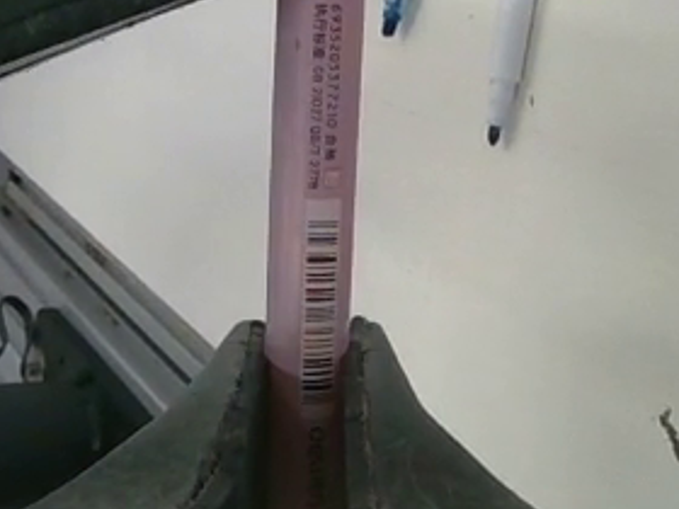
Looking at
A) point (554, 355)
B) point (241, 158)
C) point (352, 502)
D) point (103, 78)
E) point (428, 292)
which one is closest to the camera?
point (352, 502)

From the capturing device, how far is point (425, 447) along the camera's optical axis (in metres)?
0.095

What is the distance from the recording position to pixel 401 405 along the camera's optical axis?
0.107m

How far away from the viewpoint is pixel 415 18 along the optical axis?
0.962 ft

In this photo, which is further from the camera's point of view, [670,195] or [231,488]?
[670,195]

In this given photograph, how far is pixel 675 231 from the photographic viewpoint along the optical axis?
0.217m

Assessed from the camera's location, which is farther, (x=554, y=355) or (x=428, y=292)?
(x=428, y=292)

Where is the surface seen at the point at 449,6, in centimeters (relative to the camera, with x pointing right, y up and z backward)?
(3.2, 7.3, -28.0)

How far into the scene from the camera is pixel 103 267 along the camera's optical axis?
0.514 meters

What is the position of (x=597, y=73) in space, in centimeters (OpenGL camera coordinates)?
(6.4, 4.5, -23.4)

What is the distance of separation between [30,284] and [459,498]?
0.551 metres

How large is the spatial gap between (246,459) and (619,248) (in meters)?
0.154

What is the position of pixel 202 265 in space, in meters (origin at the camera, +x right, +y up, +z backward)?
(-0.059, -0.005, -0.416)

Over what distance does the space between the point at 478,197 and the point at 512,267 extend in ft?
0.078

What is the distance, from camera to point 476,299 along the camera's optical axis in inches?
10.76

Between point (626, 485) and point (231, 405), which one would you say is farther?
point (626, 485)

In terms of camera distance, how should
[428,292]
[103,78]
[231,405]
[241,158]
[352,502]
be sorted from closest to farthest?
1. [352,502]
2. [231,405]
3. [428,292]
4. [241,158]
5. [103,78]

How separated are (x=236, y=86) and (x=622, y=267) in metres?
0.206

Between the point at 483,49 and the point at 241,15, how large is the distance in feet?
0.478

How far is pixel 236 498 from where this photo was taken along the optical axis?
0.295ft

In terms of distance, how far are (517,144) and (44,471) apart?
0.287 m

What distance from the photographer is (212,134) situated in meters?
0.406

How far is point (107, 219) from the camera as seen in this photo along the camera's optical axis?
504 millimetres
